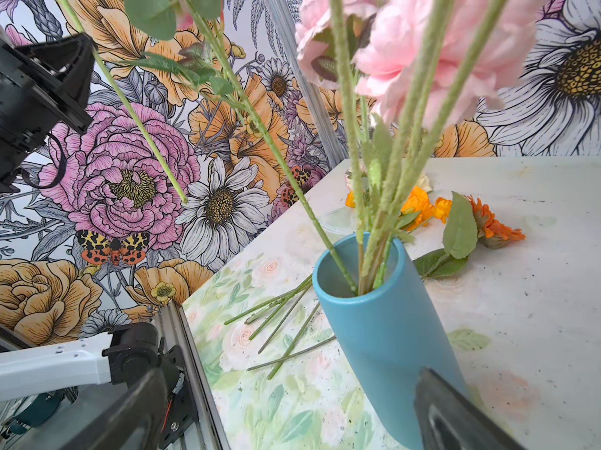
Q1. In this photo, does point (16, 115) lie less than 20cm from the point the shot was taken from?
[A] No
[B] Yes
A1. A

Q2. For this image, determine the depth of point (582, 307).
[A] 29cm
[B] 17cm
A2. A

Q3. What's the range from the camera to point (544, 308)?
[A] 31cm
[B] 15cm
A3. A

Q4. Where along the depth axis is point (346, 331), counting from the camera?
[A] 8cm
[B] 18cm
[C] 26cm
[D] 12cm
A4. B

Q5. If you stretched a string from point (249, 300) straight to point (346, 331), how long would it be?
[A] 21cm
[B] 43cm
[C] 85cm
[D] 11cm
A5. B

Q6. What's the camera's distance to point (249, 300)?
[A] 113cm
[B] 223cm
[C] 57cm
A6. C

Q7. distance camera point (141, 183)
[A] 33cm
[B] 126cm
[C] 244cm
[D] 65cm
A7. D

